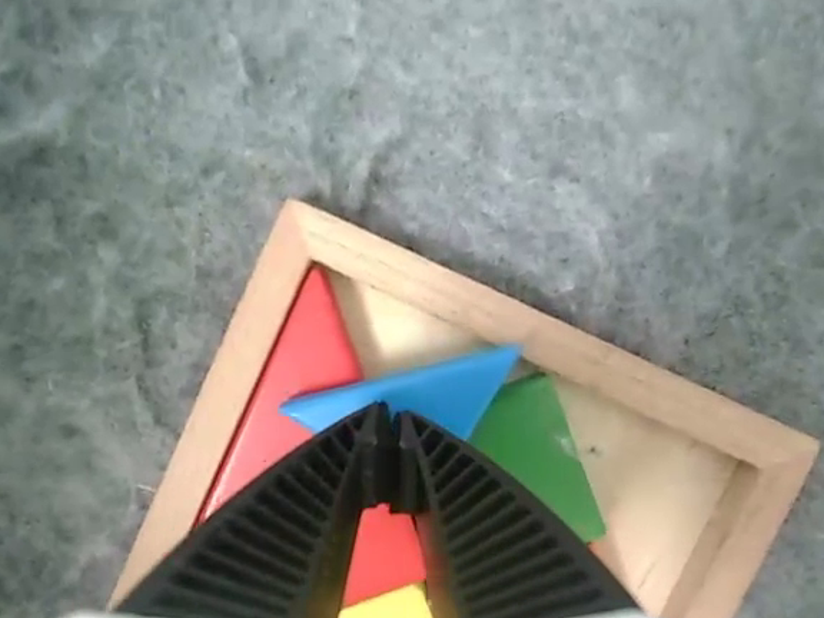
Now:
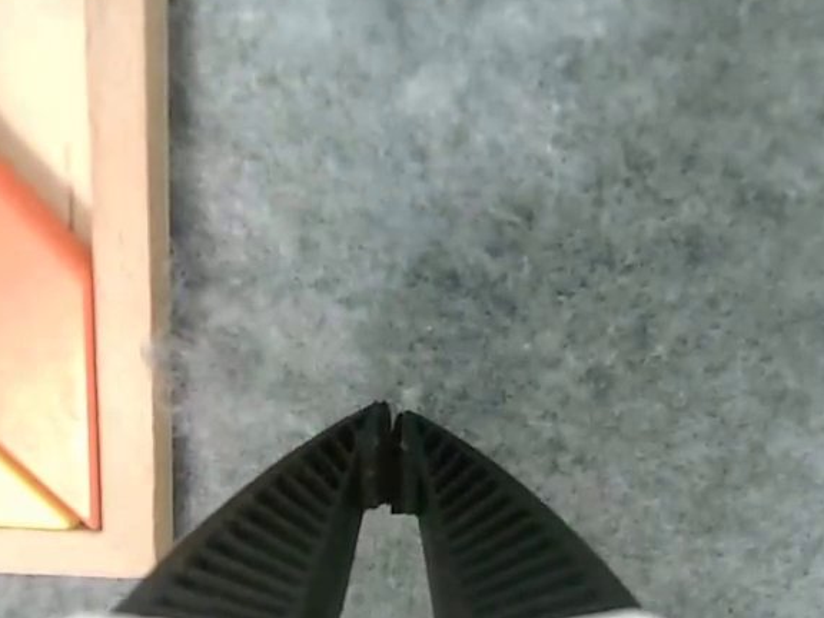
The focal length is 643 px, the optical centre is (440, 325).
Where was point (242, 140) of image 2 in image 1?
[770, 609]
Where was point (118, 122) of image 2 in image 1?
[716, 593]
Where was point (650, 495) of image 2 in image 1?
out of view
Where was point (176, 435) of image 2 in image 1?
out of view
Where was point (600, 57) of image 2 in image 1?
out of view
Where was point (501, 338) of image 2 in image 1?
out of view
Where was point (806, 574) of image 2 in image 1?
out of view
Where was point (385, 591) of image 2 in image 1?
out of view
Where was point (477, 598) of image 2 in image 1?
on the gripper
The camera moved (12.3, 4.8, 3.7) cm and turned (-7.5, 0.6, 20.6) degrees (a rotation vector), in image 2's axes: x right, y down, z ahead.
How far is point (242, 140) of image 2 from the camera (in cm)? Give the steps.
Match in image 1: (770, 609)
Lens distortion: small
With the camera's turn undone = (770, 609) rotated by (7.5, -0.6, -20.6) degrees = (811, 389)
Parallax in x = 811 − 242 = 569 px
Pixels from centre = 811 − 440 = 371 px
Depth = (focal length × move right − pixels from centre × move ahead) ÷ parallax = (643 × 12.3 − 371 × 3.7) ÷ 569 = (7908.9 − 1372.7) ÷ 569 = 6536.2 ÷ 569 = 11.5 cm
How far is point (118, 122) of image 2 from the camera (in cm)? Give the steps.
Match in image 1: (716, 593)
Lens distortion: small
With the camera's turn undone = (716, 593) rotated by (7.5, -0.6, -20.6) degrees = (758, 393)
Parallax in x = 758 − 118 = 640 px
Pixels from centre = 758 − 440 = 318 px
Depth = (focal length × move right − pixels from centre × move ahead) ÷ parallax = (643 × 12.3 − 318 × 3.7) ÷ 640 = (7908.9 − 1176.6) ÷ 640 = 6732.3 ÷ 640 = 10.5 cm
